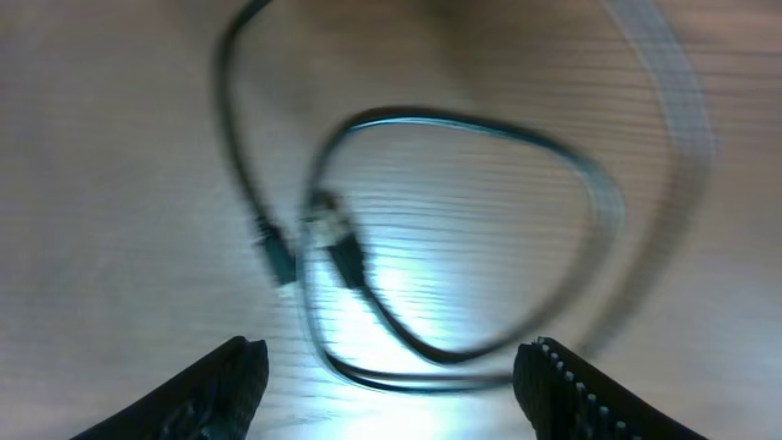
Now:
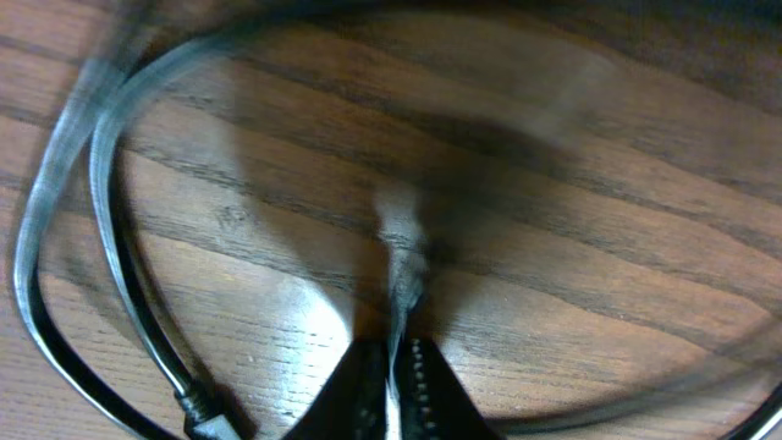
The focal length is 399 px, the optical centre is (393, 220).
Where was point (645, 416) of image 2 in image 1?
[554, 67]
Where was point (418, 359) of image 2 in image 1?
on the gripper
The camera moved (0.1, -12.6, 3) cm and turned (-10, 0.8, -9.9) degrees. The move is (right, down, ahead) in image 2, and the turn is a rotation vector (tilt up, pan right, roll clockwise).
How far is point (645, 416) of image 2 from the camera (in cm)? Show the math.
In image 1: (554, 67)
Lens distortion: small
With the camera's turn undone = (554, 67) rotated by (10, -0.8, 9.9) degrees = (592, 15)
Parallax in y = 15 - 416 = -401 px
Pixels from centre = 15 - 220 = -205 px
Depth = (focal length · move down - pixels from centre · move ahead) / parallax = (399 · (-12.6) - (-205) · 3) / (-401) = (-5027.4 - (-615)) / (-401) = -4412.4 / (-401) = 11.0 cm
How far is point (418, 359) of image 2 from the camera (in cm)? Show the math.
In image 1: it moves with the camera, so can't triangulate
Depth by eye ≈ 8.3 cm
